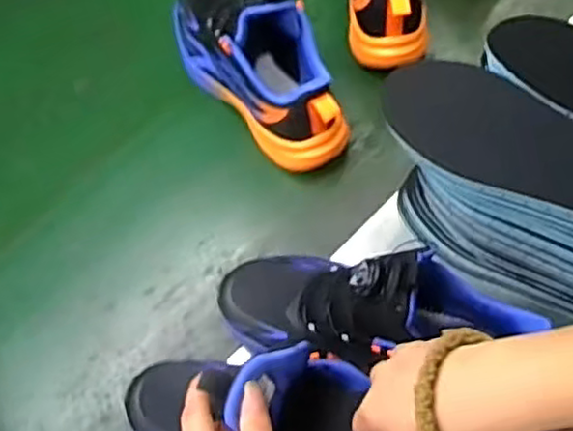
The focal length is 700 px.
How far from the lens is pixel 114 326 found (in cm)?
64.5

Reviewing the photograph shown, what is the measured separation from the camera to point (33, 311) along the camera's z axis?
0.67m

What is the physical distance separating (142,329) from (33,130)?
10.38 inches

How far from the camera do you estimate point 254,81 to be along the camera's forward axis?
63.6 cm

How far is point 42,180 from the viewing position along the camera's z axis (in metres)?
0.73

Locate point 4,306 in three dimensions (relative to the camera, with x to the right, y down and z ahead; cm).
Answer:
(-26.2, 8.5, 66.9)

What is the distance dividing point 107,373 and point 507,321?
1.142 ft

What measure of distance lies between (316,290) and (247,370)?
0.377 ft

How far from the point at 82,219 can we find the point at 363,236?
0.919 ft

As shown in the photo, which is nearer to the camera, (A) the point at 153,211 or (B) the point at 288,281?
(B) the point at 288,281

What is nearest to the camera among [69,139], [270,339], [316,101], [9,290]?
[270,339]

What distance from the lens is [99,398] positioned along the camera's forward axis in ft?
2.01

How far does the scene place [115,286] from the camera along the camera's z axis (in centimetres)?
66.6

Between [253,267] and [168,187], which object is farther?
[168,187]

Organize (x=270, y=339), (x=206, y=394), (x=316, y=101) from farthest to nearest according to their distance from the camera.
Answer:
(x=316, y=101), (x=270, y=339), (x=206, y=394)

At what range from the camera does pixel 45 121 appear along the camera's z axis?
2.514 feet

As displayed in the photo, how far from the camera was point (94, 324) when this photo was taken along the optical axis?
65.0 cm

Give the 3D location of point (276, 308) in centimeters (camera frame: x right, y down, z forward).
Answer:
(-0.7, 7.3, 54.8)

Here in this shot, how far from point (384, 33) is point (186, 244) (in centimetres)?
28.5

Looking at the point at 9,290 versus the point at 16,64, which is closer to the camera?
the point at 9,290

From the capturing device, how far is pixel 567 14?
0.74 meters

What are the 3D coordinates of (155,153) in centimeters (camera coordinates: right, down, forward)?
(-13.5, -6.4, 74.0)

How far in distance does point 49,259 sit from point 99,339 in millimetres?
103
